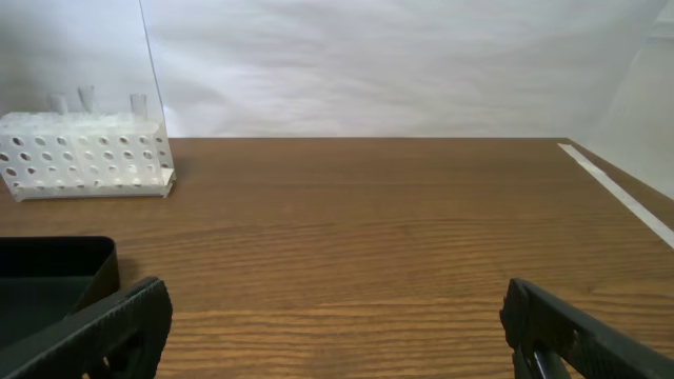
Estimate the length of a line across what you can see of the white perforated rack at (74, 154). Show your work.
Real size ~ 10.4 cm
Edges: (86, 112), (88, 195)
Apparent size = sqrt((88 - 86)**2 + (195 - 112)**2) = 83 px
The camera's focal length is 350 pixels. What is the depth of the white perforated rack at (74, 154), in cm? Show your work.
Depth = focal length * real size / apparent size = 350 * 10.4 / 83 = 43.9 cm
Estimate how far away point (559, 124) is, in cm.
68.4
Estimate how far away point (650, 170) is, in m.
0.77
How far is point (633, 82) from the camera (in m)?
0.65
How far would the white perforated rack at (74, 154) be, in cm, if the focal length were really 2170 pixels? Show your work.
Depth = focal length * real size / apparent size = 2170 * 10.4 / 83 = 271.9 cm
